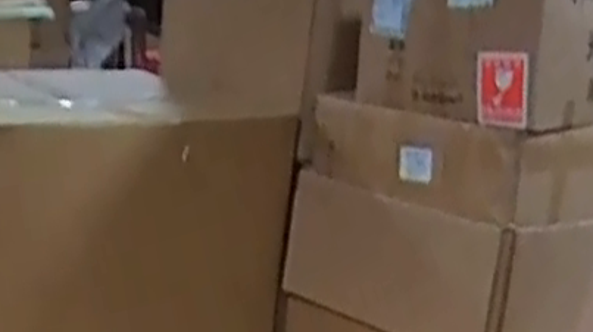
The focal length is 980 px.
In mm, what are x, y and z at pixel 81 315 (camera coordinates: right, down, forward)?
(-320, 222, 1465)

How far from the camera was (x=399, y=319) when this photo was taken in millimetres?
1448

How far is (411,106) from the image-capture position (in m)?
1.463

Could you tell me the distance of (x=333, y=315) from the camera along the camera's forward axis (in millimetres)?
1488

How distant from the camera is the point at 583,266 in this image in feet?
4.939

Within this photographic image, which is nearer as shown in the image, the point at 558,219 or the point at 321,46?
the point at 558,219

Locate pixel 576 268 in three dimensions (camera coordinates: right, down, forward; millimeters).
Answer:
(429, 157, 1503)

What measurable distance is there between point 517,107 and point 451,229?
0.665 ft

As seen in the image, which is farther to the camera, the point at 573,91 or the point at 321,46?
the point at 321,46

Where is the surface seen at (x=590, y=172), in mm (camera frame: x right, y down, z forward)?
(454, 10, 1510)

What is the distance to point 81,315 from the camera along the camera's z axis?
57.66 inches

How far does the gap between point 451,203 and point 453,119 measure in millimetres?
125

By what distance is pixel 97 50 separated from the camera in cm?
291.1

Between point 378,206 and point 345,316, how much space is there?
0.570ft

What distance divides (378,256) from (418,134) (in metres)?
0.192

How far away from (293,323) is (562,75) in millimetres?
594

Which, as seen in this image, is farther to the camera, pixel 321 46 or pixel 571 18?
pixel 321 46

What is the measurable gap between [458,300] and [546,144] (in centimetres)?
26.3

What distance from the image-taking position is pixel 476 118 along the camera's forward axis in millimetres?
1444

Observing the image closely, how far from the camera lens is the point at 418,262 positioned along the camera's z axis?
144.4 cm

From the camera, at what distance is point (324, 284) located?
149.2 cm
